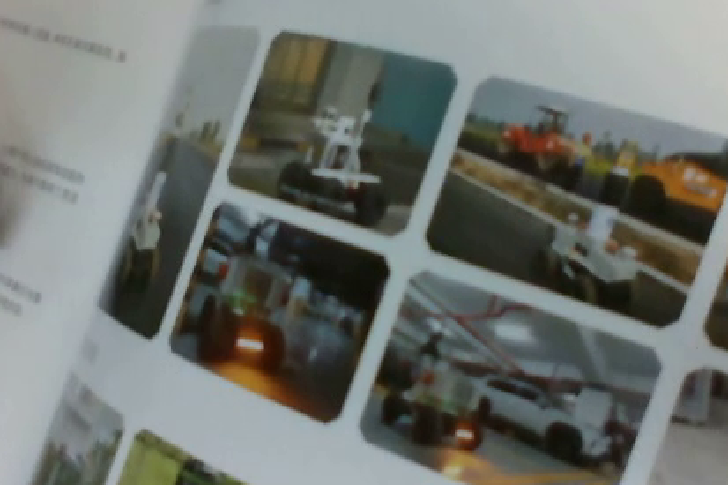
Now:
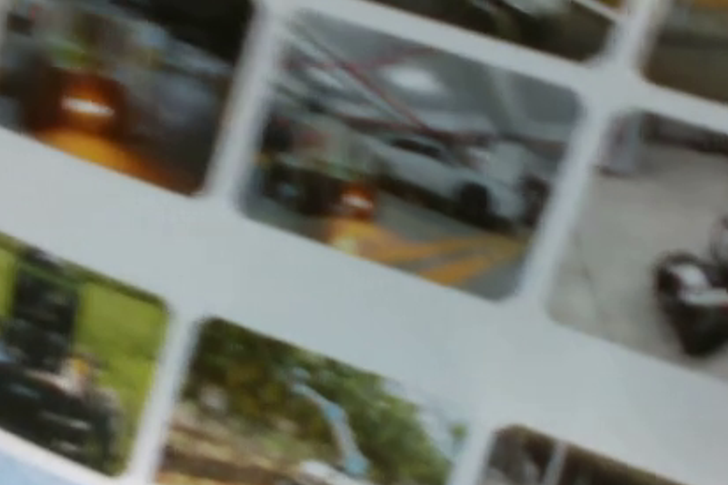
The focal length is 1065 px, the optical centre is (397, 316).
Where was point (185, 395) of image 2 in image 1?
out of view
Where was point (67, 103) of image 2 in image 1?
[234, 342]
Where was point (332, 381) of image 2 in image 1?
out of view
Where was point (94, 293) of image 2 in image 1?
out of view
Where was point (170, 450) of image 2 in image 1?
out of view
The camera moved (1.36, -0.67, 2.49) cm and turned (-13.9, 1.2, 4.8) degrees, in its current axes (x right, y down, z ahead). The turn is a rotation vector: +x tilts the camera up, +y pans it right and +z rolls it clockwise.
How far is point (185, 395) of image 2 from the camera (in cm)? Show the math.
In image 1: out of view, so can't triangulate
Depth ≈ 14.9 cm
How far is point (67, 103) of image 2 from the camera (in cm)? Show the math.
In image 1: (234, 342)
Lens distortion: small
Corrected for the turn = (234, 342) rotated by (13.9, -1.2, -4.8) degrees = (199, 95)
Parallax in x = 199 − 67 = 132 px
Pixels from centre = 199 − 397 = -198 px
Depth = (focal length × move right − pixels from centre × move ahead) ÷ parallax = (1065 × 1.36 − (-198) × 2.49) ÷ 132 = (1448.4 − (-493.02)) ÷ 132 = 1941.42 ÷ 132 = 14.7 cm
